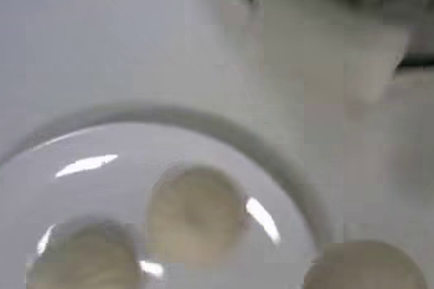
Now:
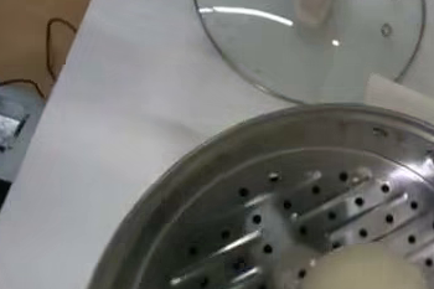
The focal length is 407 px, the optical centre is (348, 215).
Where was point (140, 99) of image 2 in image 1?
out of view
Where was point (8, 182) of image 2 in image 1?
out of view
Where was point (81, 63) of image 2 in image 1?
out of view
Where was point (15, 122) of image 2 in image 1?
out of view
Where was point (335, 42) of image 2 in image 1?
out of view
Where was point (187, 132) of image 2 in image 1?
out of view
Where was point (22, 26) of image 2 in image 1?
out of view
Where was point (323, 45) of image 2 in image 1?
out of view
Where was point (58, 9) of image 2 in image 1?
out of view
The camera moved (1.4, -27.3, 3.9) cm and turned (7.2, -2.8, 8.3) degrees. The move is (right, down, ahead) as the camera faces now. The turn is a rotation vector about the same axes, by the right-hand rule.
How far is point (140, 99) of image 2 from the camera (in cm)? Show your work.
Same point in image 1: out of view, so can't triangulate
Estimated depth: about 42.4 cm
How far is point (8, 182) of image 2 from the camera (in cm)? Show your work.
Same point in image 1: out of view, so can't triangulate
Estimated depth: about 78.2 cm
